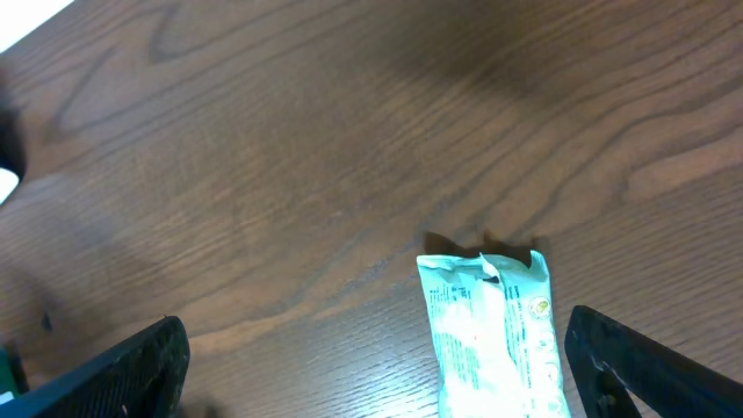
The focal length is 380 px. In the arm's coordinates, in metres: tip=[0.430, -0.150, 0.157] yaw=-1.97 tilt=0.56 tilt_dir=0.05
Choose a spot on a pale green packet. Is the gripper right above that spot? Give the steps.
Pale green packet: at (489, 297)
Spot straight below the gripper: (429, 279)
Gap right in the picture ~ 0.035 m
Gap up in the picture ~ -0.009 m
Picture right, in the arm's axes = (cos(yaw), sin(yaw)) = (cos(-1.97), sin(-1.97)) = (-0.389, -0.921)
Picture up, in the arm's axes = (-sin(yaw), cos(yaw)) = (0.921, -0.389)
Move = gap right * picture right + gap up * picture up = 0.035 * (-0.389, -0.921) + (-0.009) * (0.921, -0.389) = (-0.022, -0.029) m
Target = tip + move = (0.430, -0.150) + (-0.022, -0.029) = (0.408, -0.179) m
Distance to move = sqrt((-0.022)**2 + (-0.029)**2) = 0.036 m
Lined up (within 0.02 m)? 0.036 >= 0.02, so no
